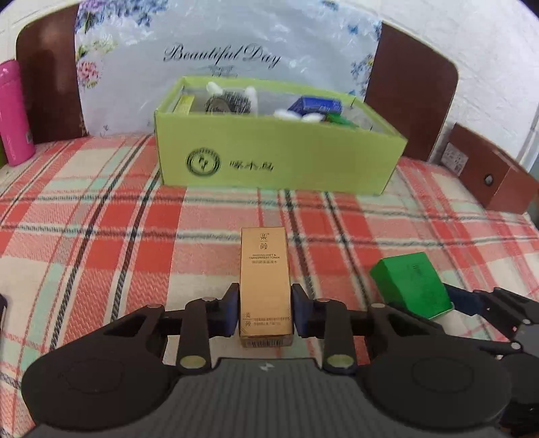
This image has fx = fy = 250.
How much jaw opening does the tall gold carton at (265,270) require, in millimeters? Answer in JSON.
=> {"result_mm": 28}
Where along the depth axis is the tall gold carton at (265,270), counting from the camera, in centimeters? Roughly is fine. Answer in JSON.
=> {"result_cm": 14}
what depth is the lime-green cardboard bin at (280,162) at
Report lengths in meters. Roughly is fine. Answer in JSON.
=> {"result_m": 0.25}
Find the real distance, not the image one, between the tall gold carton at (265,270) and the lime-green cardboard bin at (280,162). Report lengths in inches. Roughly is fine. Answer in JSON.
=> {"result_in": 6}
